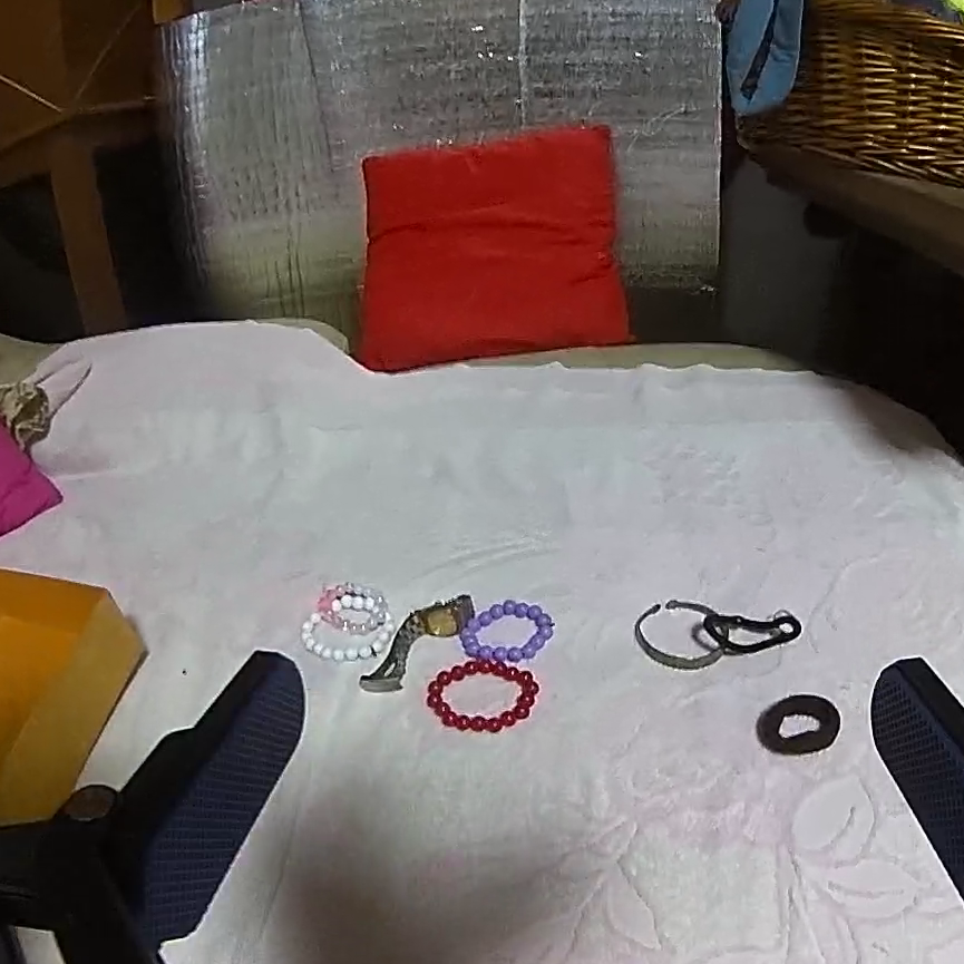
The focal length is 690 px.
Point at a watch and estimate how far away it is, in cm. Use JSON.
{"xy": [442, 620], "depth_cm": 45.8}
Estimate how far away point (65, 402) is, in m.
0.72
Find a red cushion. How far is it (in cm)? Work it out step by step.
Location: (494, 242)
Edge pixels: (361, 262), (619, 231)
Size in pixels = √((619 − 361)² + (262 − 231)²) = 260 px
True size ≈ 40.8 cm
Depth = focal length × true size ÷ size in pixels = 690 × 40.8 ÷ 260 = 108.3 cm
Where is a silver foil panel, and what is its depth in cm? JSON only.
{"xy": [460, 97], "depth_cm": 101.9}
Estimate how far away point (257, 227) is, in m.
1.11
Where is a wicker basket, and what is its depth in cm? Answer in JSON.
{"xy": [884, 97], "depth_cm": 65.5}
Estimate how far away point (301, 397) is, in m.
0.75
